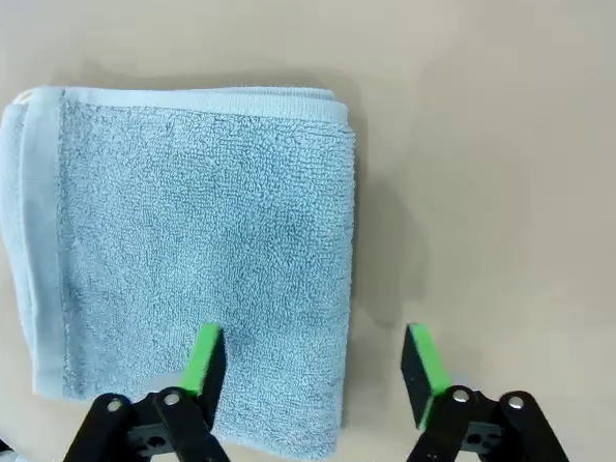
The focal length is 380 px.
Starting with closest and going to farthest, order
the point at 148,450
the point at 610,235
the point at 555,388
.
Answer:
the point at 148,450
the point at 610,235
the point at 555,388

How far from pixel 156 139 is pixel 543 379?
211 mm

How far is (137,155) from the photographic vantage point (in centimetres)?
14.6

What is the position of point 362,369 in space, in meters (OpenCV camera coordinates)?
(0.026, 0.066, 0.170)

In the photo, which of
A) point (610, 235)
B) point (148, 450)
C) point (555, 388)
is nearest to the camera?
point (148, 450)

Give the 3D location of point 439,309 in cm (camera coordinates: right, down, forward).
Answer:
(5.7, 3.3, 15.3)

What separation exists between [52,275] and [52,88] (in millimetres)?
92

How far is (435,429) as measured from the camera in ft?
0.268

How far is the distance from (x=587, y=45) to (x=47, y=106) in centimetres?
23.8

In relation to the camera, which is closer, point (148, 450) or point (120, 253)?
point (148, 450)

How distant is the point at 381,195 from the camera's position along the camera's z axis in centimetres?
14.4

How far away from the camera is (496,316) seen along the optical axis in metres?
0.148

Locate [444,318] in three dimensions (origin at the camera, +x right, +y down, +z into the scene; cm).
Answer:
(6.0, 3.8, 15.3)

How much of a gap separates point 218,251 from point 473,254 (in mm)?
104

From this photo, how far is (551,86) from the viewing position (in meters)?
0.116

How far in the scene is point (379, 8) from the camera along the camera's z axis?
4.85 inches

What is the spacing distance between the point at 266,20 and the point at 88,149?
0.097 m

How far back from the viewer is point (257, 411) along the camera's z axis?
6.48 inches

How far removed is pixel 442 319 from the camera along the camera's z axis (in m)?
0.154

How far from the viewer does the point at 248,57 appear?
0.456 ft

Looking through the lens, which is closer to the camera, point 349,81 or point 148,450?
point 148,450

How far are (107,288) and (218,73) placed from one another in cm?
11.6

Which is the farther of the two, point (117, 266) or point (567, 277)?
point (117, 266)
